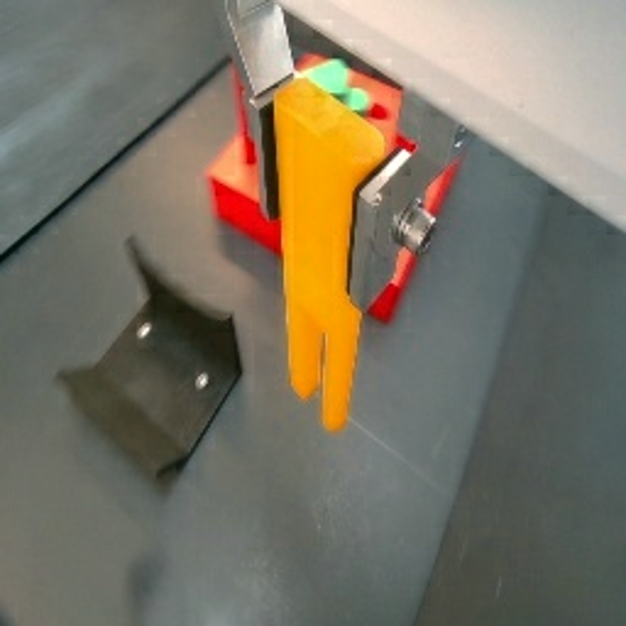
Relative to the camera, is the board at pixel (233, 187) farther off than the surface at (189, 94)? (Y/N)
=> N
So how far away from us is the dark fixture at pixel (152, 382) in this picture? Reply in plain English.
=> 35.9 centimeters or so.
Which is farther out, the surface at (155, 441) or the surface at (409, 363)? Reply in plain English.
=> It would be the surface at (409, 363).
